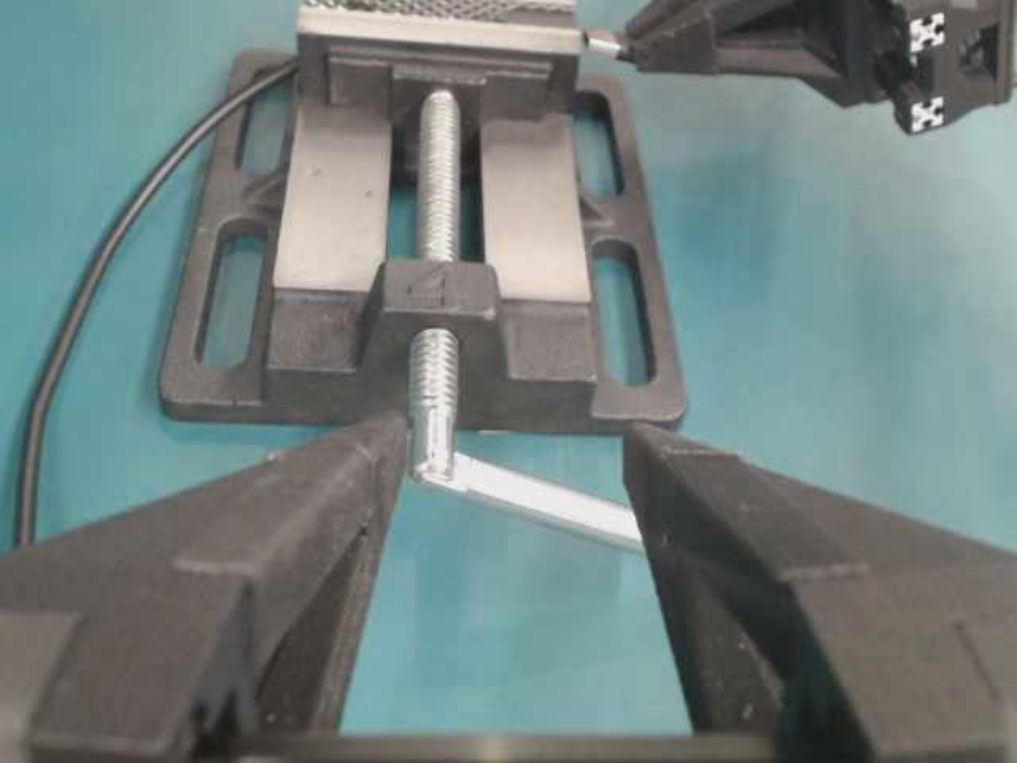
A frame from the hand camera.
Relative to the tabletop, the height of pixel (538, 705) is 0.000m.
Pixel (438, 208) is 0.049m above the tabletop.
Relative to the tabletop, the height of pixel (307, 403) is 0.015m.
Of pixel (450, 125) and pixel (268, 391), pixel (268, 391) is lower.
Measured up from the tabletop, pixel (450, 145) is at 0.046m.
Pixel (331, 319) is 0.031m above the tabletop.
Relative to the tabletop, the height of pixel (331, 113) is 0.030m.
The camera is 0.265m above the tabletop.
